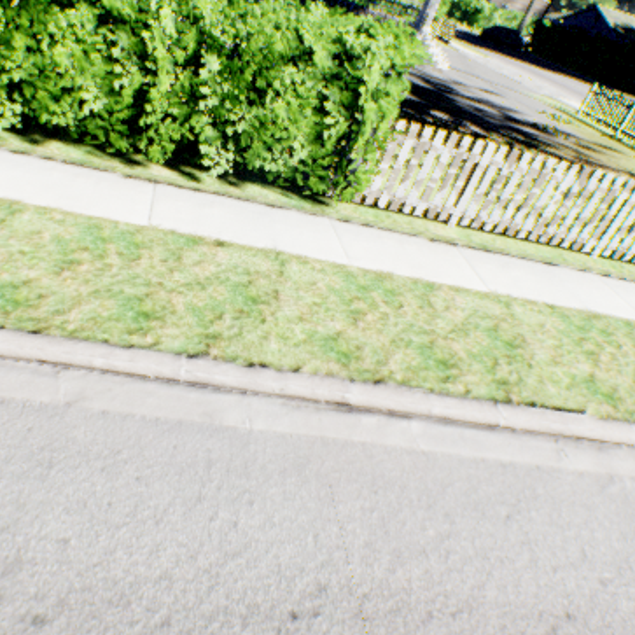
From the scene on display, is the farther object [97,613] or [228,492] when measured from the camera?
[228,492]

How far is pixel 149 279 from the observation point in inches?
187

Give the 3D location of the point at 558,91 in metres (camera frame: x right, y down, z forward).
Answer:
(12.48, -12.05, 31.00)

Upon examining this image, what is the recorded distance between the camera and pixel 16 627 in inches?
96.4

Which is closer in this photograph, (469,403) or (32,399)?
(32,399)

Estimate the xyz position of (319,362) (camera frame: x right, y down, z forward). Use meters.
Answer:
(-0.02, 0.35, 4.63)

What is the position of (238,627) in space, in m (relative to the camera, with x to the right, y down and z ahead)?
(-0.41, 1.52, 2.85)

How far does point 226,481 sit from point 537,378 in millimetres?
3357

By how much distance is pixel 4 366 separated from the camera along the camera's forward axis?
3570mm

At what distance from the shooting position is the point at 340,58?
6.63 metres

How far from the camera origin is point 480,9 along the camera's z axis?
64.9 metres

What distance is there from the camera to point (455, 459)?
176 inches

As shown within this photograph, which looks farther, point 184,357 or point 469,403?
point 469,403

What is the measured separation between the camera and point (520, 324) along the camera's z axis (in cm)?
643

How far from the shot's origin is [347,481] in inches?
153

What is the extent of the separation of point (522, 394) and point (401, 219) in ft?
12.0

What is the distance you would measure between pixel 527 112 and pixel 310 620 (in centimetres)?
2167

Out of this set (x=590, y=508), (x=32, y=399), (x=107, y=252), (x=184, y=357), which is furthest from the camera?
(x=107, y=252)

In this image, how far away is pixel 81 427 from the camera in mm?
3418

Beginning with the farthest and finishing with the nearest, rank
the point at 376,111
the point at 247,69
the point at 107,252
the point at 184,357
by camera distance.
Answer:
the point at 376,111 > the point at 247,69 > the point at 107,252 > the point at 184,357

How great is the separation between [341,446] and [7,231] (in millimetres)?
3372

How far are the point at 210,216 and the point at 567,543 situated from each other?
437 cm

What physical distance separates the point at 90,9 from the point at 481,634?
6528mm
